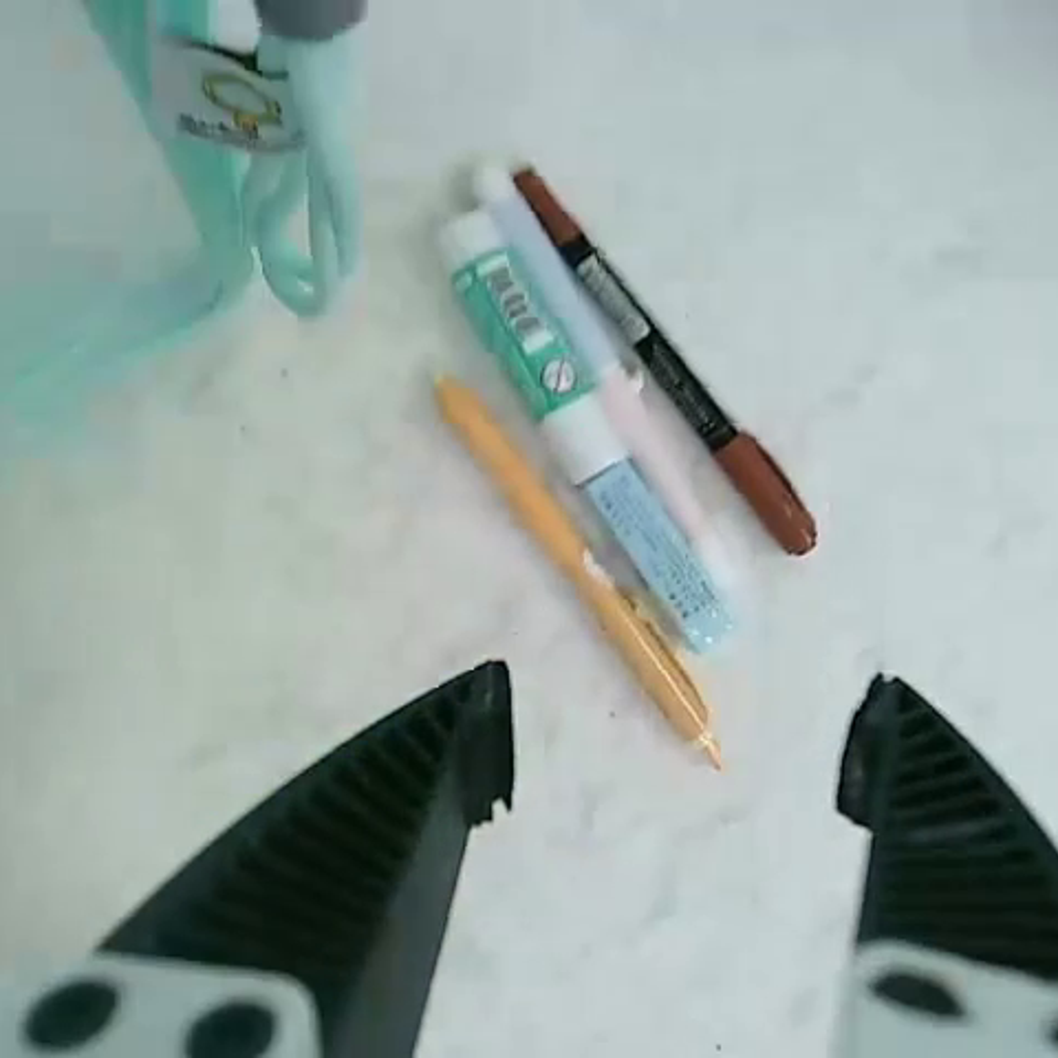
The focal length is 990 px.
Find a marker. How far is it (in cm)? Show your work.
Position in the image: (743, 457)
Endpoints: (524, 167), (810, 548)
Apparent size = √((810 - 524)² + (548 - 167)²) = 476 px
Actual size ≈ 14.8 cm
Distance = focal length × actual size / apparent size = 990 × 14.8 / 476 = 30.8 cm
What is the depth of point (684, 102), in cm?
31.9
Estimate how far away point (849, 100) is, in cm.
33.0
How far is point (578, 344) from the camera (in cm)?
30.4
